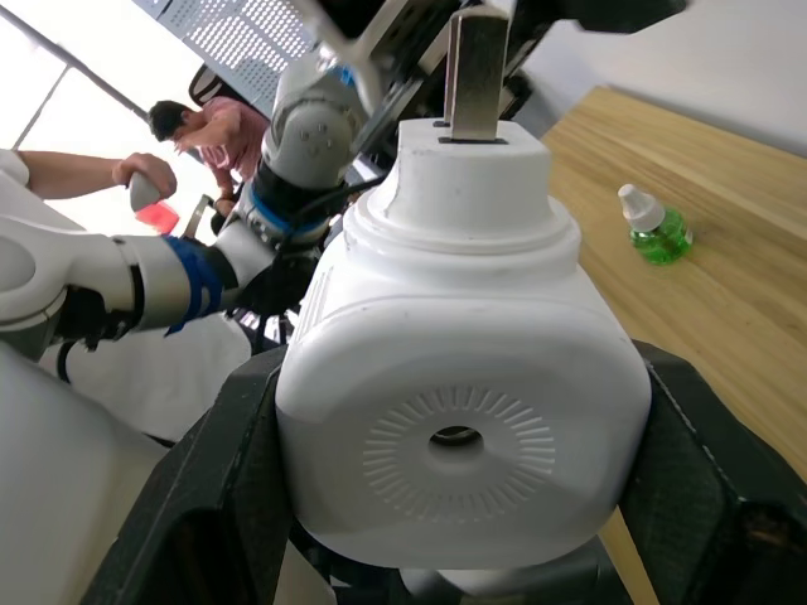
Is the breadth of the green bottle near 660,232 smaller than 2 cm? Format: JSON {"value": false}
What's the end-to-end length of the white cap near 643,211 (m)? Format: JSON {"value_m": 0.044}
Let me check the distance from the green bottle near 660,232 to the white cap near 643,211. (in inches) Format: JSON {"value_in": 1.0}
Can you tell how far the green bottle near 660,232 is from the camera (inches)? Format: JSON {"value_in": 15.9}
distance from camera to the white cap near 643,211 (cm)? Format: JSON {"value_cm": 39.8}
